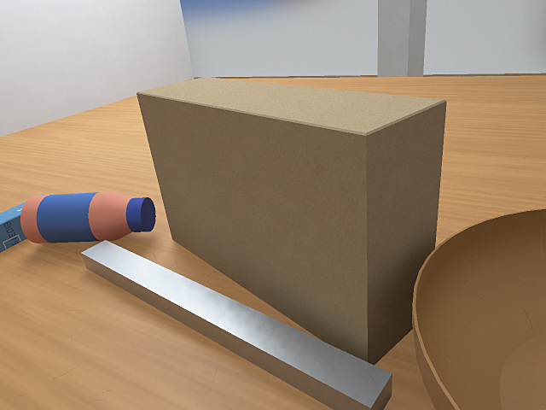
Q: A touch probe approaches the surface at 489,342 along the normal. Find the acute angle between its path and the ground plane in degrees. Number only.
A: 62
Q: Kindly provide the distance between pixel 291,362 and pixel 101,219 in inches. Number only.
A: 8
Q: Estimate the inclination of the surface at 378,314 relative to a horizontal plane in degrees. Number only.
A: 90
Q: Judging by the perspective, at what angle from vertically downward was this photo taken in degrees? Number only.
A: 64
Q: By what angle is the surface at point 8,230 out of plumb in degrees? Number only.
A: 0
